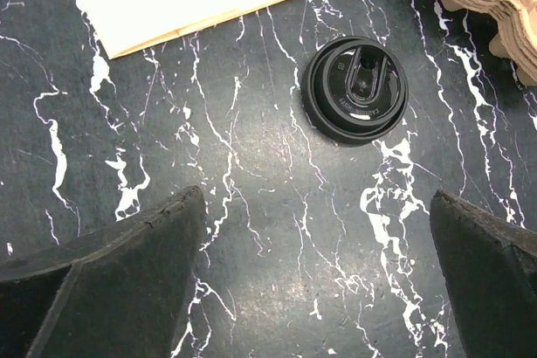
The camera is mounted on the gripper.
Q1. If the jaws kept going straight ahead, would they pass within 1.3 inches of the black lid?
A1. no

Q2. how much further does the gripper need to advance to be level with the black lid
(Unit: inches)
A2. 5.9 inches

